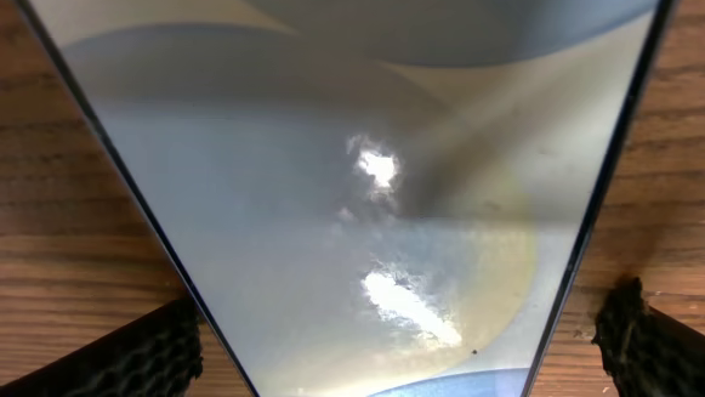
Prompt: Needed: the hand-frame displacement taking the fingertips to the phone. Report lengths in m. Use signs: + is right and down and forward.
Response: [-0.003, -0.055, -0.015]

